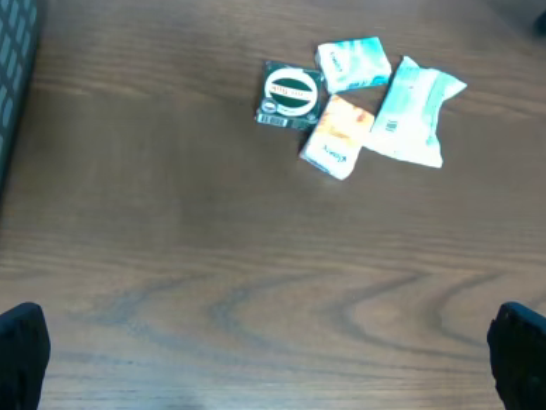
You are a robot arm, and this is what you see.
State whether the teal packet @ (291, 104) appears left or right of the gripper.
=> right
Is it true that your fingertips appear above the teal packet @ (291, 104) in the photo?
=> no
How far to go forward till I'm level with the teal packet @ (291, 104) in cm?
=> about 38.4 cm
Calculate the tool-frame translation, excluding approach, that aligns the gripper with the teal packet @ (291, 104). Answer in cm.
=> right 2.7 cm and down 7.7 cm
